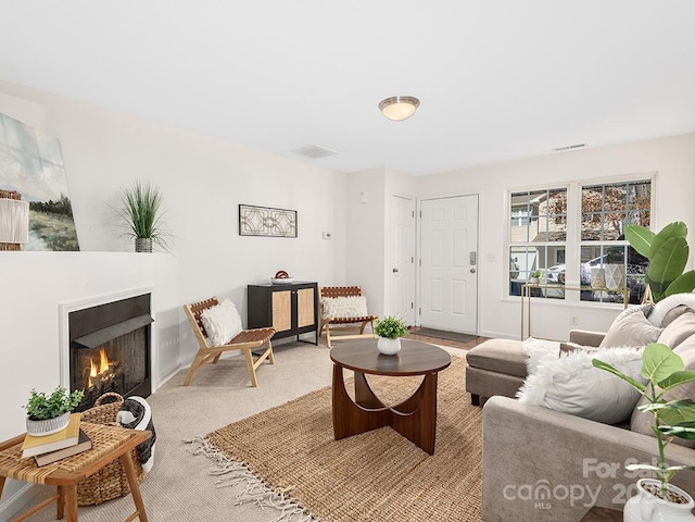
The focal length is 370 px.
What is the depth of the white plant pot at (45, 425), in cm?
141.3
